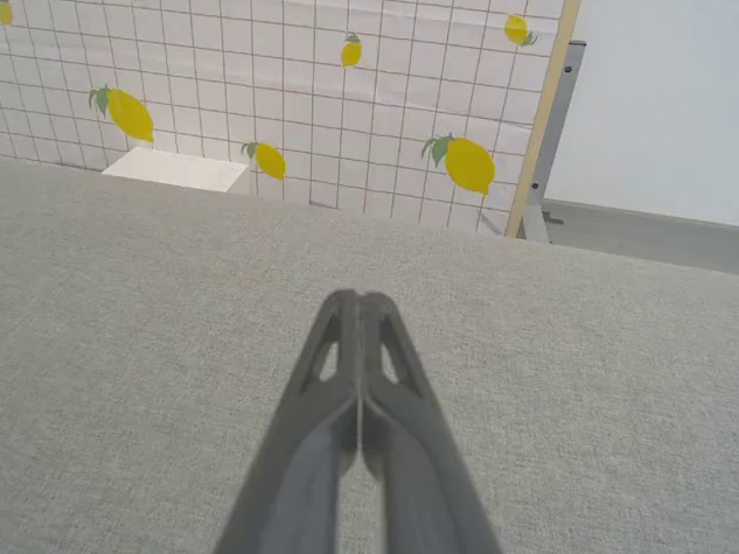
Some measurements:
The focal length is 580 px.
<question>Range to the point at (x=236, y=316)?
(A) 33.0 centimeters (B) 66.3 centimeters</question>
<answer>A</answer>
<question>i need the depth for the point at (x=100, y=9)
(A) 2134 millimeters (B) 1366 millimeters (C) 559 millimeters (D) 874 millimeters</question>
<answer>D</answer>
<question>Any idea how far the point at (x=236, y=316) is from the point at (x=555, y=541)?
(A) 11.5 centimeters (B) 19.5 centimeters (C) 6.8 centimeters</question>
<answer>B</answer>
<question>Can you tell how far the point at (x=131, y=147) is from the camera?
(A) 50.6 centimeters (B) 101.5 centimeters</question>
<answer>B</answer>
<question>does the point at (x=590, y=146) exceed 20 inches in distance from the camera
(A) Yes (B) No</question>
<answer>A</answer>
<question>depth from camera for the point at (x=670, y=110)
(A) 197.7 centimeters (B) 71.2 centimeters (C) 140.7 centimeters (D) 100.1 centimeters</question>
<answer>D</answer>
